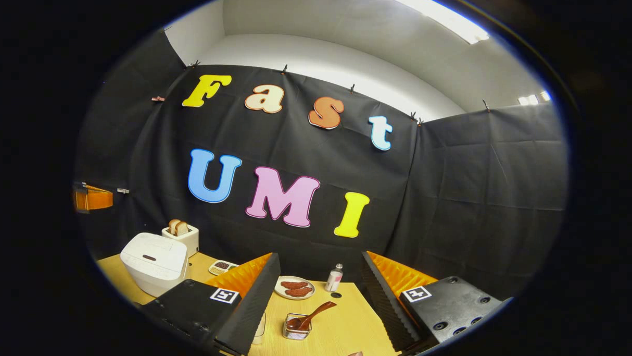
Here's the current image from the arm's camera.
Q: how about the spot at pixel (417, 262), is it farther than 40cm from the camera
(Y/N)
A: Y
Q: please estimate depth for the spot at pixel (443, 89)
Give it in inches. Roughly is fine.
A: 56in
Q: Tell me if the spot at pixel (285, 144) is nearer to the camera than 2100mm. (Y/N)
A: Y
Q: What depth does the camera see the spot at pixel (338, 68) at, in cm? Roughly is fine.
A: 118cm
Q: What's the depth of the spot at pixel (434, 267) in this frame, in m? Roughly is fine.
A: 0.59m
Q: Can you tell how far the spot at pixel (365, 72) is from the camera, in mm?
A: 1236mm
